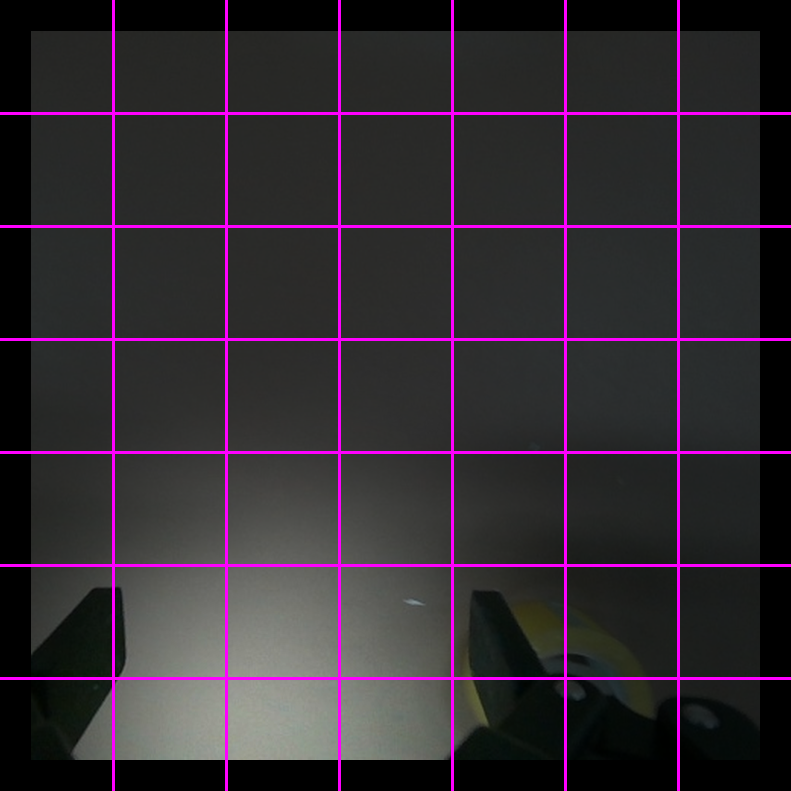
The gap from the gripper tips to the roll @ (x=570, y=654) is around 0.299 m.
